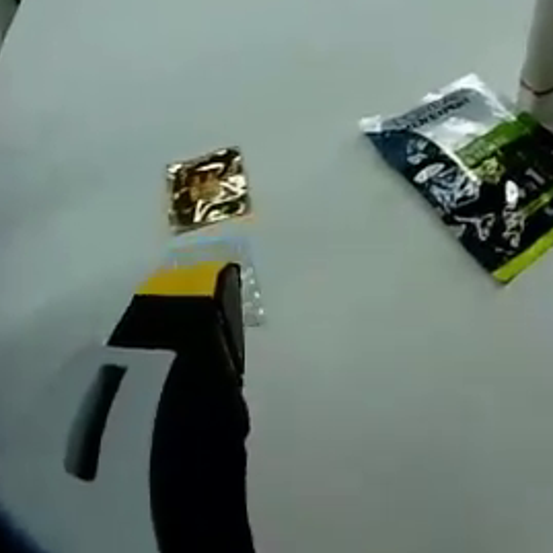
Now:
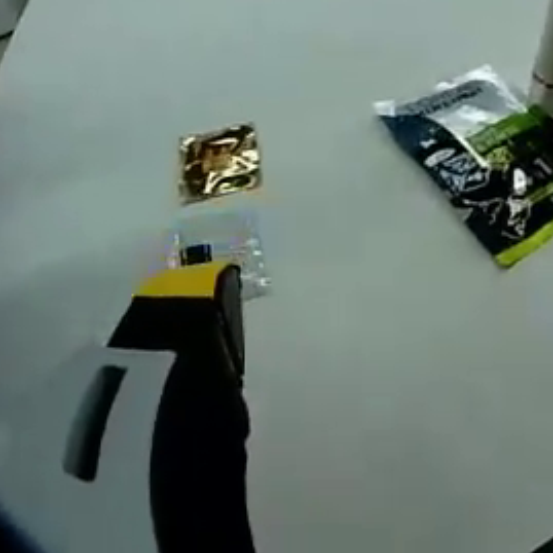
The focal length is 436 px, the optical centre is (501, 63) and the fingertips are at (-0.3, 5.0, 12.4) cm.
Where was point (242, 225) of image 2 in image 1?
[234, 252]
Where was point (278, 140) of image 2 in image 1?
[265, 162]
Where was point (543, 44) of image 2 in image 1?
[530, 50]
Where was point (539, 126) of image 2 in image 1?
[529, 134]
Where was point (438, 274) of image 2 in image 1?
[434, 294]
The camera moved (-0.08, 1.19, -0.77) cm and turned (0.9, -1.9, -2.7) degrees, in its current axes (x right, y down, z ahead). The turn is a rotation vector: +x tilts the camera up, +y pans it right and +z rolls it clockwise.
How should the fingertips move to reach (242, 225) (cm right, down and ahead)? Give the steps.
In image 1: (234, 252)
Lens distortion: too large to triangulate
Depth by eye: about 22.6 cm
Right of the camera: about -16.3 cm
Down from the camera: about 10.2 cm
Offset = (right, down, depth) - fingertips = (-16.3, 10.2, 22.6) - (-0.3, 5.0, 12.4) = (-16.0, 5.2, 10.2) cm
Would closing now pinch that exact spot? no
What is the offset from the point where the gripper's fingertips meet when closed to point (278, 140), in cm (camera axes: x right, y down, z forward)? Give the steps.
In image 1: (265, 162)
Lens distortion: too large to triangulate
Depth by eye: about 28.9 cm
Right of the camera: about -16.5 cm
Down from the camera: about 5.7 cm
Offset = (right, down, depth) - fingertips = (-16.5, 5.7, 28.9) - (-0.3, 5.0, 12.4) = (-16.2, 0.7, 16.5) cm
Would closing now pinch that exact spot? no
